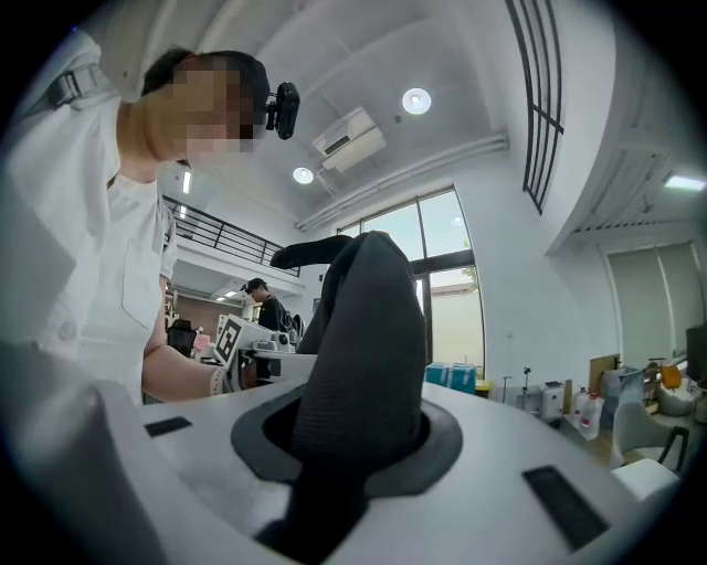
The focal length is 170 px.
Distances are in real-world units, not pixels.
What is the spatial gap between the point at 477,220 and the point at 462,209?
0.40 m

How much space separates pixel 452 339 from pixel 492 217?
216.8 cm

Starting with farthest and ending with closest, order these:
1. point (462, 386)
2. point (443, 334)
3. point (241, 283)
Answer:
1. point (241, 283)
2. point (443, 334)
3. point (462, 386)

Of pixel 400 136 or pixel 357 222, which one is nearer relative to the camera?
pixel 400 136

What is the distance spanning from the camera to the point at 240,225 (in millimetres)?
3472

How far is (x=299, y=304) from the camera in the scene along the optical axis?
177.45 inches

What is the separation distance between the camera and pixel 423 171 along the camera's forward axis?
2.93 m

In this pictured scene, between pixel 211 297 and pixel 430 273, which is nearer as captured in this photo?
pixel 430 273

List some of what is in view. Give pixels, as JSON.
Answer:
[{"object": "thick black fabric strap", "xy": [360, 363]}]

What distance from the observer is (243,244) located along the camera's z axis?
11.246ft

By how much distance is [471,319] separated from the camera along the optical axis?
234.4 cm

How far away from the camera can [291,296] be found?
4.83 metres

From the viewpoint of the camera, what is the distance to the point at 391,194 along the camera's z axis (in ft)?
11.33

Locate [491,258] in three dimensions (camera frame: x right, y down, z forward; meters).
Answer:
(2.140, -0.422, 2.163)

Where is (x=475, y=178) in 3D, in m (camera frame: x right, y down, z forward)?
(2.348, -2.087, 2.470)

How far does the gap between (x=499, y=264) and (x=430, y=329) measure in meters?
1.56

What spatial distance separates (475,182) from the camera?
2468 millimetres

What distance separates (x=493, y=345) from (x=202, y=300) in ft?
28.62
